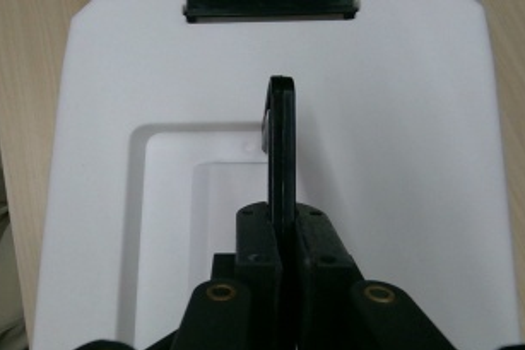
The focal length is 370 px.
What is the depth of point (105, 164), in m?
0.156
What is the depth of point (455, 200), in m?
0.139
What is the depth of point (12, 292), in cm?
38.9
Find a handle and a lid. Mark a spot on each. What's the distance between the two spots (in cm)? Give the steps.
Handle: at (281, 135), depth ≈ 10.1 cm
Lid: at (407, 135), depth ≈ 15.1 cm
Difference in the image plane ≈ 5.8 cm
Depth difference = 15.1 − 10.1 = 5.0 cm
Distance = √(difference in the image plane² + depth difference²) = √(5.8² + 5.0²) = 7.7 cm
